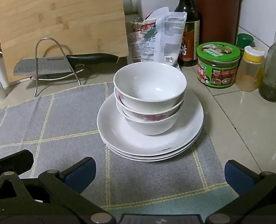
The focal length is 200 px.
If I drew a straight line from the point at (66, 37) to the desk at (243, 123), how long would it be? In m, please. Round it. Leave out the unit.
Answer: 0.45
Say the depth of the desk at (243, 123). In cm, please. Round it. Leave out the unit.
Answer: 35
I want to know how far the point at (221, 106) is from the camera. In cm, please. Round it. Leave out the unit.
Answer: 39
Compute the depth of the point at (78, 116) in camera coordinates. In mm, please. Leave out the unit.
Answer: 416
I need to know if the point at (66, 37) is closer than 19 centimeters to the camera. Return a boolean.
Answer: False
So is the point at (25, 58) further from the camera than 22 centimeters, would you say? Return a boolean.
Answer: True
